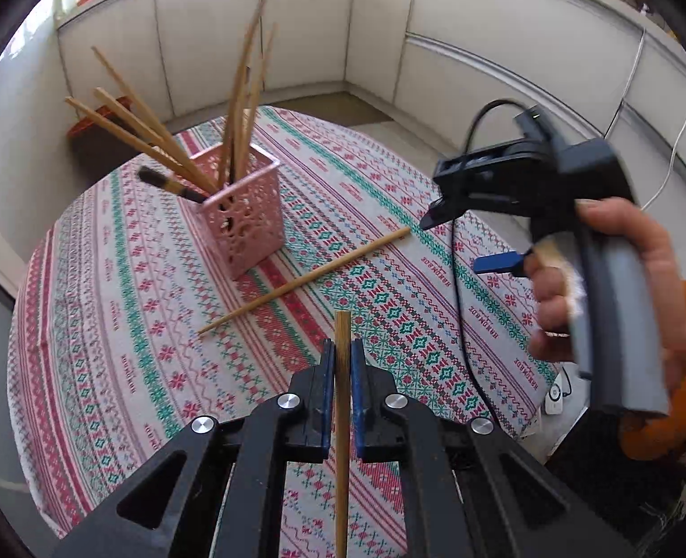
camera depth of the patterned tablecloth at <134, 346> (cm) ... 20
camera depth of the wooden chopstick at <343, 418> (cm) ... 11
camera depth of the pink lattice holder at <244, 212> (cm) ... 20
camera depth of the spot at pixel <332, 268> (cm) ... 26
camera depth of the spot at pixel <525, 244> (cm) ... 68
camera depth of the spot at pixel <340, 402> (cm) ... 11
